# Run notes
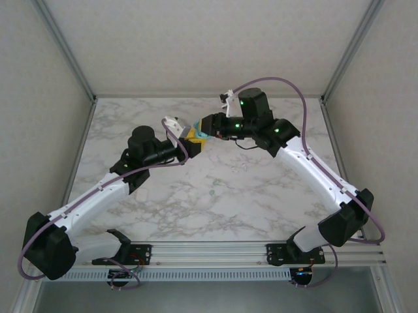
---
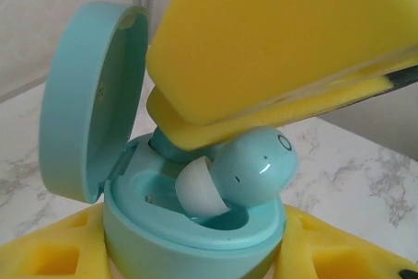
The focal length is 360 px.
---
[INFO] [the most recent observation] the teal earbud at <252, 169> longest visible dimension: 0.026 m
